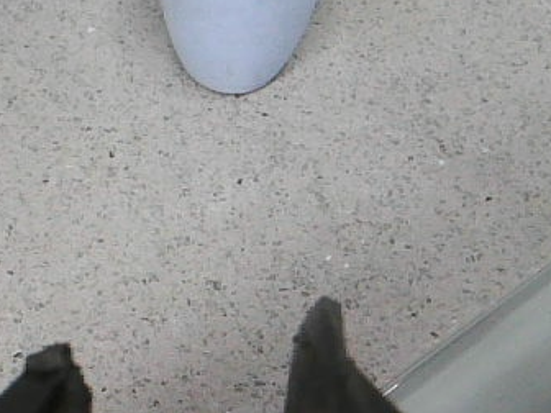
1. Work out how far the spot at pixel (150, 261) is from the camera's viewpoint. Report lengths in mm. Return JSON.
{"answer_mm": 354}
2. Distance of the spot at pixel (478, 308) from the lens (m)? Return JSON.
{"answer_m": 0.360}
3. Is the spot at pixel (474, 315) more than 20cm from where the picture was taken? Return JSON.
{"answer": true}
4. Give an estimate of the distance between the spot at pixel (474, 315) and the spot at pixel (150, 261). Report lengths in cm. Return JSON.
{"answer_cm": 14.4}
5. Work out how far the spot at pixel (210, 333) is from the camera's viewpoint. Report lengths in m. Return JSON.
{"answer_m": 0.343}
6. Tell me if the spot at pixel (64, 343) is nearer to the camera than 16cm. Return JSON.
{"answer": false}
